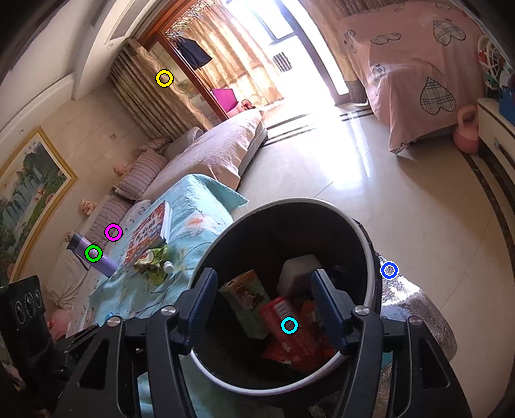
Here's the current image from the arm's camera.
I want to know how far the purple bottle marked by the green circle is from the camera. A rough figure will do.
46 cm
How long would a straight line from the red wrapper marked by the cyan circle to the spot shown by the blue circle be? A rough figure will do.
31 cm
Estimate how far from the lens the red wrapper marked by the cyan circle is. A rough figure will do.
19 cm
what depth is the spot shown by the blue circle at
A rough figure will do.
37 cm
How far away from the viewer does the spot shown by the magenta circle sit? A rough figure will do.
170 cm
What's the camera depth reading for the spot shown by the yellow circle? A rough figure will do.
171 cm
